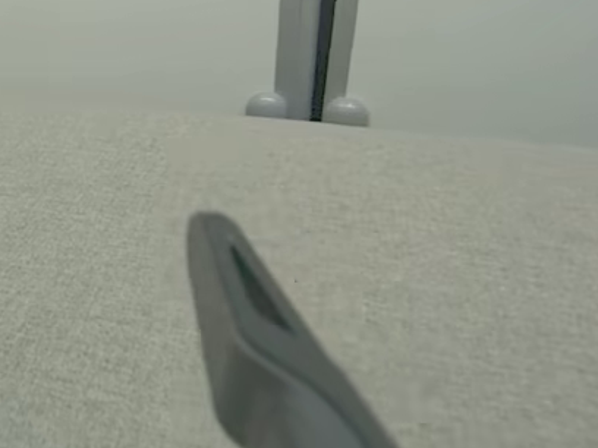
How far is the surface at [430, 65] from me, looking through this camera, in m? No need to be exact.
0.66 metres.
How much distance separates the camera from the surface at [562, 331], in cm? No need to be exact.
27 centimetres.
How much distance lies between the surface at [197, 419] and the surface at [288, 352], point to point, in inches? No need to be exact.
6 inches.
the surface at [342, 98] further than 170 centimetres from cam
No.
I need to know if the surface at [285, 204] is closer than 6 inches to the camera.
No.
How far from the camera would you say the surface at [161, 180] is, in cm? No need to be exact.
33 centimetres.
